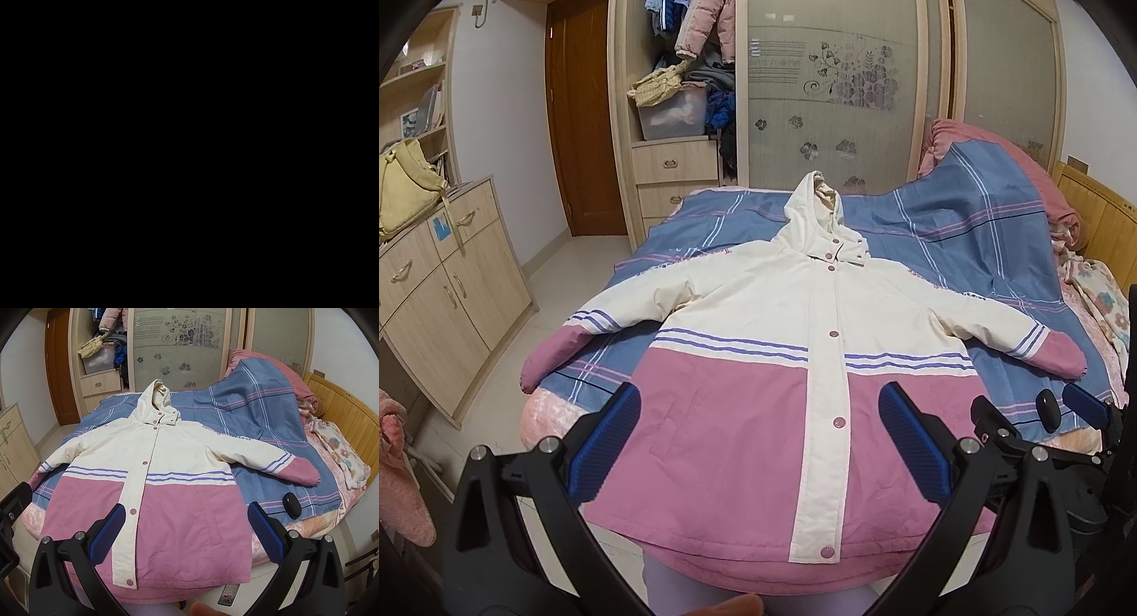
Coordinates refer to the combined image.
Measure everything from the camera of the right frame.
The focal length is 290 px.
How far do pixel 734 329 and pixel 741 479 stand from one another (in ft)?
0.767

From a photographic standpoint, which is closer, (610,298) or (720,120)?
(610,298)

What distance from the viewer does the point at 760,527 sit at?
0.795 feet

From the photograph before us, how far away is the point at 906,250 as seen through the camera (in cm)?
74.1

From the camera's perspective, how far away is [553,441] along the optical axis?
0.064m

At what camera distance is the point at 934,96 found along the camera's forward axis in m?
0.883

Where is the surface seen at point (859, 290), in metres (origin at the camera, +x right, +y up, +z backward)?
(0.197, 0.023, -0.544)

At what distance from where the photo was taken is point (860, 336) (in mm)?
449

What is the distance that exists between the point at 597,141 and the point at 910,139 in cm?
182.9

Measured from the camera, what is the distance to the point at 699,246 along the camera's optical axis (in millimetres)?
724

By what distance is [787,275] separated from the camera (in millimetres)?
573

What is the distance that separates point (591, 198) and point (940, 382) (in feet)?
7.280

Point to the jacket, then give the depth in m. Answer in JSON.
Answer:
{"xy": [759, 369], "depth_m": 0.387}

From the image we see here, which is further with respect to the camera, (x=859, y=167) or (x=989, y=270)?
(x=859, y=167)

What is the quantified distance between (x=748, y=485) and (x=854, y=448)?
0.427ft

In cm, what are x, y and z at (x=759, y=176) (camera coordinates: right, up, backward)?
(0.3, 55.0, -119.7)

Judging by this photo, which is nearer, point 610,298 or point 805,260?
point 610,298

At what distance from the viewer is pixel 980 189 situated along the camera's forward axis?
0.644m
